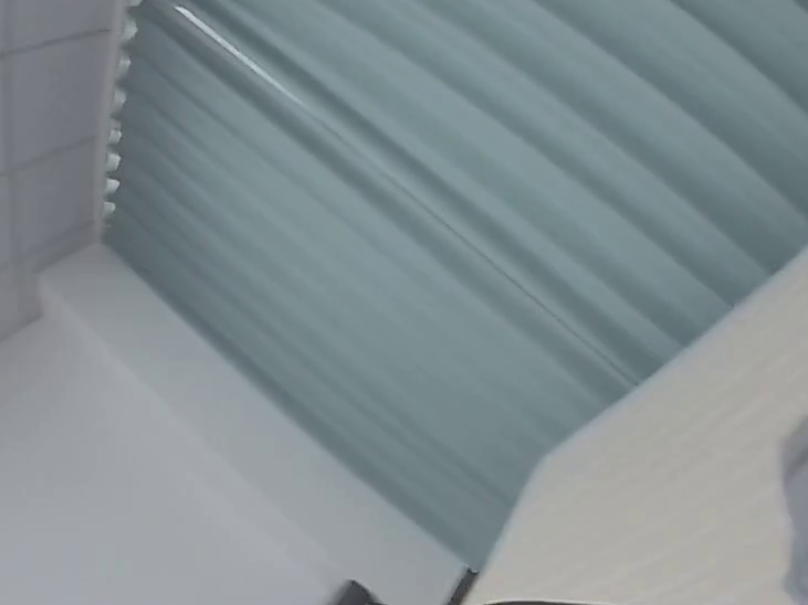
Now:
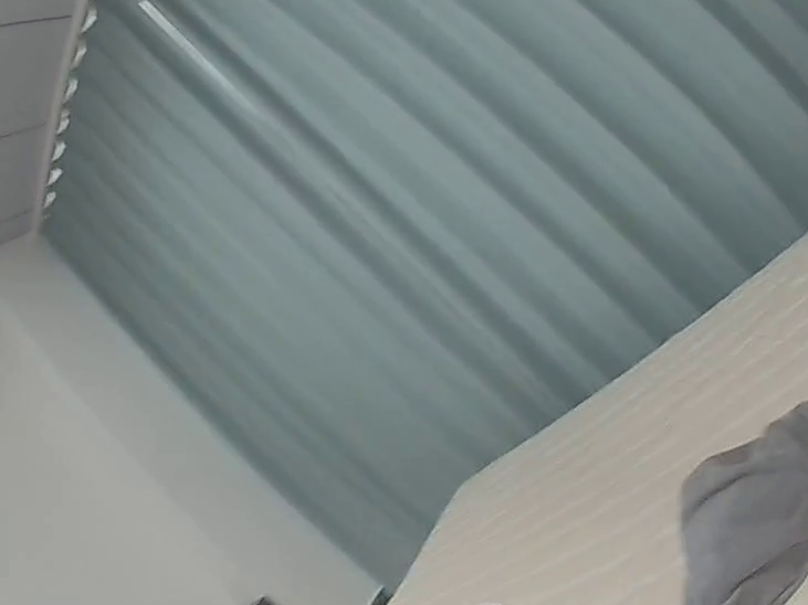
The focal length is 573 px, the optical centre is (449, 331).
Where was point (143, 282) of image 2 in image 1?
[208, 283]
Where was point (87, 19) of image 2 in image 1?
[127, 30]
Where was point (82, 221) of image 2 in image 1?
[144, 227]
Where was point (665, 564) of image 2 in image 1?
[763, 526]
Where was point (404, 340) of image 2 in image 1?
[472, 320]
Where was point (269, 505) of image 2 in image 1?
[347, 491]
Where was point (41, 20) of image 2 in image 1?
[82, 35]
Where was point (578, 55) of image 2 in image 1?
[628, 20]
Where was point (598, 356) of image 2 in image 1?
[670, 323]
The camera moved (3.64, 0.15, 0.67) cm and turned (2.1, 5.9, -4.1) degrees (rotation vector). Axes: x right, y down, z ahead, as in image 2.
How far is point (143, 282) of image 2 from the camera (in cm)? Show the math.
In image 1: (208, 283)
Lens distortion: too large to triangulate
Estimated depth ≈ 263.5 cm
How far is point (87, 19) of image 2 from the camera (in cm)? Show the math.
In image 1: (127, 30)
Lens distortion: too large to triangulate
Estimated depth ≈ 206.6 cm
